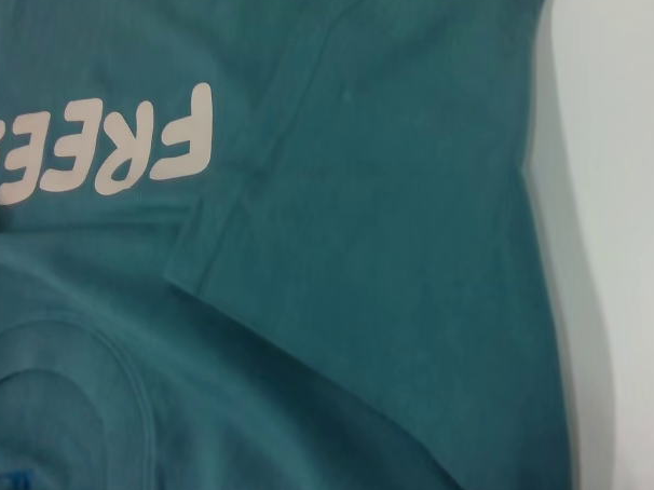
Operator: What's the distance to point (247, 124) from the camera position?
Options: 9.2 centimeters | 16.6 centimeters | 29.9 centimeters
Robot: 29.9 centimeters
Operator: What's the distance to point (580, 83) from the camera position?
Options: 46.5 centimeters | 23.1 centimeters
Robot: 23.1 centimeters
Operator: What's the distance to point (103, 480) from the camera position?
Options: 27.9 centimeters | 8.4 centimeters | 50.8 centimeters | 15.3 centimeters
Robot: 27.9 centimeters
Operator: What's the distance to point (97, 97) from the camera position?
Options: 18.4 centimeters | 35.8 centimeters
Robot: 35.8 centimeters
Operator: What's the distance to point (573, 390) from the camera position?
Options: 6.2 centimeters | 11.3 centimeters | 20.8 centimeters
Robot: 20.8 centimeters
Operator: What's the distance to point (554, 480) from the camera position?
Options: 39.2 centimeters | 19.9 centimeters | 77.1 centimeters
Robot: 19.9 centimeters
